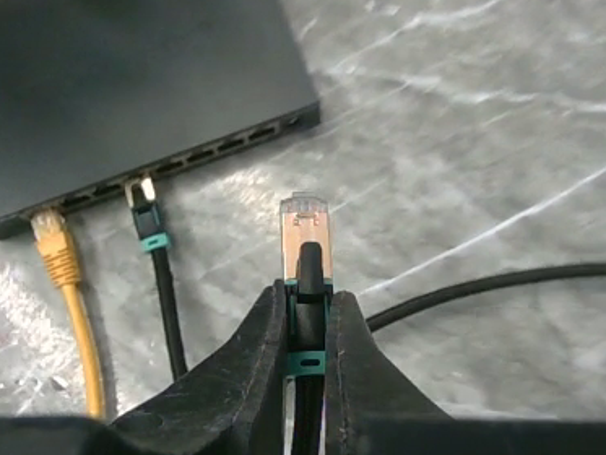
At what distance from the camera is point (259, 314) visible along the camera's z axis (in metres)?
0.125

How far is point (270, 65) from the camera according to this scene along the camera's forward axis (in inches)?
11.06

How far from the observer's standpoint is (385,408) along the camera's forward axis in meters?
0.080

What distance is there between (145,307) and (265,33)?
13.3 cm

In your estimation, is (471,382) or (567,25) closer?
(471,382)

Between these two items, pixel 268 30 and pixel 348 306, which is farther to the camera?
pixel 268 30

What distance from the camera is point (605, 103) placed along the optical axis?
29.5 centimetres

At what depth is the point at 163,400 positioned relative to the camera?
0.278 ft

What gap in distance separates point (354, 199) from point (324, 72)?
2.53 inches

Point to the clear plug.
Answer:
(304,226)

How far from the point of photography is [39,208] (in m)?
0.277

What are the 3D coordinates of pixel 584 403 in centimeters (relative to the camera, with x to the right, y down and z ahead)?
(12.0, 7.6, 26.8)

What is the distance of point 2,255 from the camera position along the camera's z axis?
29.6 centimetres

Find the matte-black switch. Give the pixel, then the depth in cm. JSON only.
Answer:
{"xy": [119, 60], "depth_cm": 28.5}

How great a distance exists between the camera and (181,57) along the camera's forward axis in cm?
28.4

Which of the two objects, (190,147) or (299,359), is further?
(190,147)

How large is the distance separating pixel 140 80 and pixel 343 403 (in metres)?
0.231

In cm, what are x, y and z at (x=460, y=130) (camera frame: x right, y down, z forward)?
(7.4, -4.5, 29.6)

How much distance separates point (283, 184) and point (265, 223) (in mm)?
20

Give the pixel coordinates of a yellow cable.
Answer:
[60, 265]
